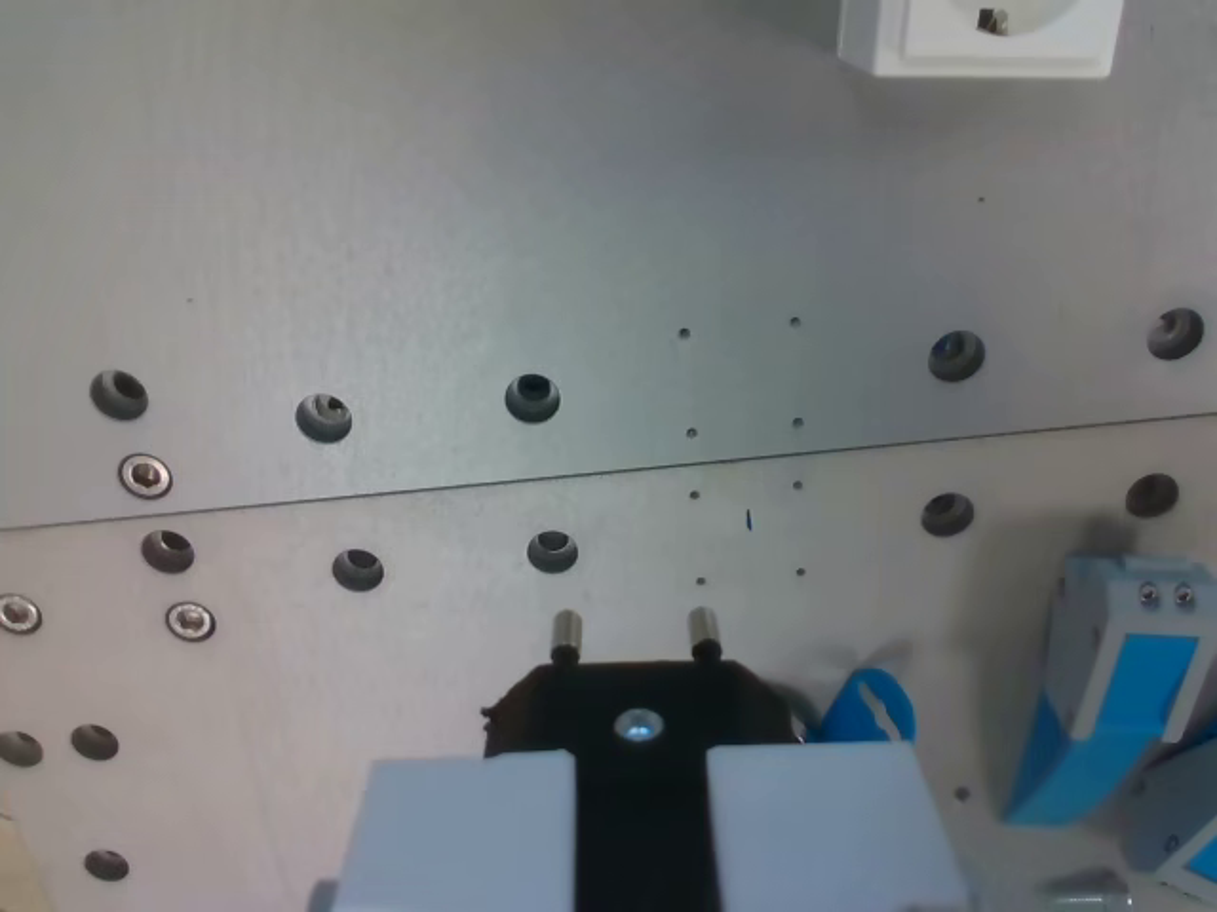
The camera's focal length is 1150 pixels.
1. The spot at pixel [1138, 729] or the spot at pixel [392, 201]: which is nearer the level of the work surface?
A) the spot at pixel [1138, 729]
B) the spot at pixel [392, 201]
B)
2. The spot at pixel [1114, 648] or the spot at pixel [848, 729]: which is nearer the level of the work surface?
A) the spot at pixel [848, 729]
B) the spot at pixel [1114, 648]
A)
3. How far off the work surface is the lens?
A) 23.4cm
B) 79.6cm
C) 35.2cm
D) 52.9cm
C)
